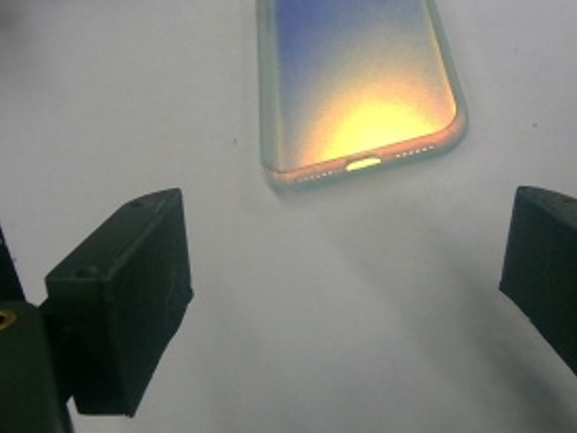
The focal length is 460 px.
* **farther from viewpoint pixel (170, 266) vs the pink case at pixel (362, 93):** the pink case at pixel (362, 93)
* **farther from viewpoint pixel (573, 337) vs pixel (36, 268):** pixel (36, 268)
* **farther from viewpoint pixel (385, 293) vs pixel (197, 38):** pixel (197, 38)
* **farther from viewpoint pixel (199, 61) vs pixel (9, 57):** pixel (9, 57)
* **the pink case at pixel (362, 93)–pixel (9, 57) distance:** 0.249 metres
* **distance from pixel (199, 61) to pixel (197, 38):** 0.016 metres
